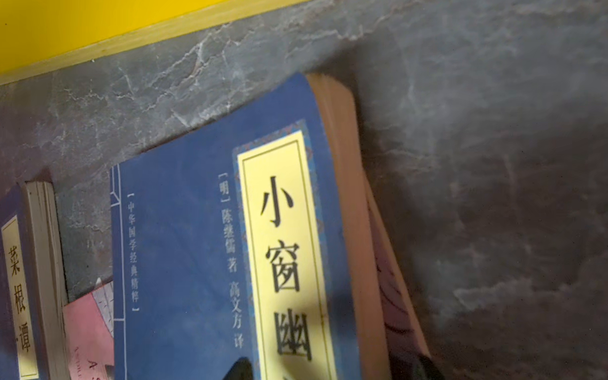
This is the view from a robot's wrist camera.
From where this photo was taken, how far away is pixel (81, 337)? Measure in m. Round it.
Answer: Roughly 0.19 m from the viewpoint.
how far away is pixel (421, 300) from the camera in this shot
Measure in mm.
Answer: About 99 mm.
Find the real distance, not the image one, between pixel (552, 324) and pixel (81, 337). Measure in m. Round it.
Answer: Straight line: 0.22 m.
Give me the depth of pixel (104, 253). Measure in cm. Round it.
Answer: Depth: 19 cm.
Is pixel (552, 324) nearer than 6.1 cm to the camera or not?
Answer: no
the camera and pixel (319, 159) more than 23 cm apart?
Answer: no
